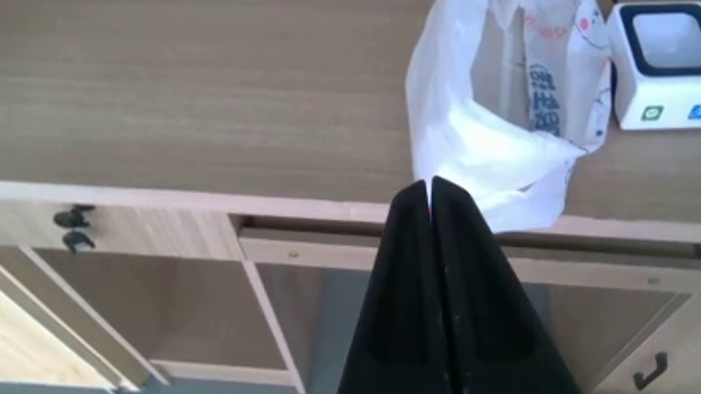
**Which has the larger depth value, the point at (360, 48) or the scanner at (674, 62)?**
The point at (360, 48) is further.

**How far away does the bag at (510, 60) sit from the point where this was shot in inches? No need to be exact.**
Somewhere near 23 inches.

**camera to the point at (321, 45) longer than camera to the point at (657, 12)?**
Yes

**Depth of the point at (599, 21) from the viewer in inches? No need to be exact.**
22 inches, roughly.

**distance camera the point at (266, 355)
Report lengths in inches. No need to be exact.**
It's roughly 41 inches from the lens.

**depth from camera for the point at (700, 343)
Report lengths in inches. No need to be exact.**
Depth: 28 inches.

